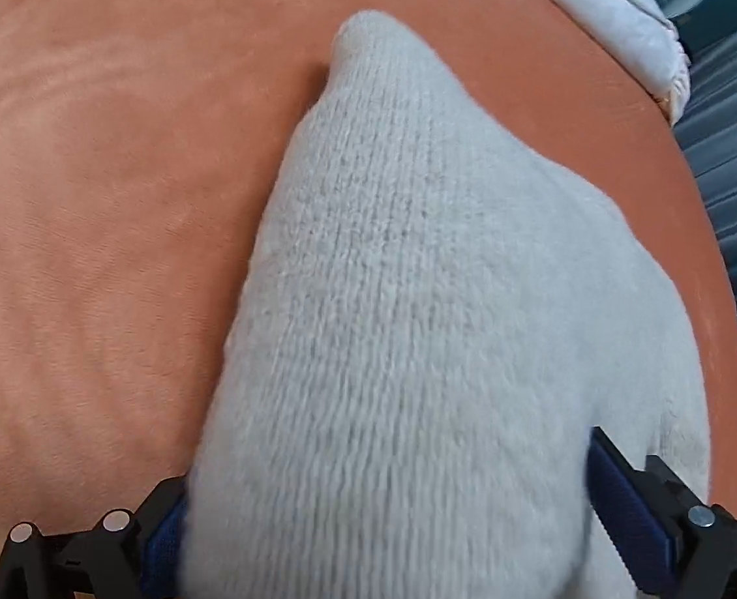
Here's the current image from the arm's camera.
<question>Please tell me the depth of the grey knit garment at pixel <407, 317> as seen from the camera. Use inches. Reply in plain English.</question>
<answer>It's about 3.7 inches away.</answer>
<question>I need to know if the point at <284, 188> is closer than 9 inches to the camera. Write 1 for yes and 0 for no.</question>
<answer>1</answer>
<question>Along the viewing direction, how far away is the point at <448, 485>, in inches? Reply in plain English.</question>
<answer>3.0 inches from the camera.</answer>
<question>I need the actual distance from the grey knit garment at pixel <407, 317> to the point at <118, 302>, not the on-screen one. Use inches. Reply in plain English.</question>
<answer>Looks like 3.4 inches.</answer>
<question>From where this photo was taken, how far away is the point at <214, 562>, in inches? Reply in plain English.</question>
<answer>2.7 inches or so.</answer>
<question>So how far away from us is the point at <118, 302> in this picture, in inches? Reply in plain English.</question>
<answer>About 4.1 inches from the camera.</answer>
<question>So which is further, the point at <711, 399> or the point at <257, 594>? Reply in plain English.</question>
<answer>The point at <711, 399> is farther.</answer>
<question>How far off is the point at <273, 280> from whoever took this picture, in inches? Reply in plain English.</question>
<answer>The camera is 4.1 inches from the point at <273, 280>.</answer>
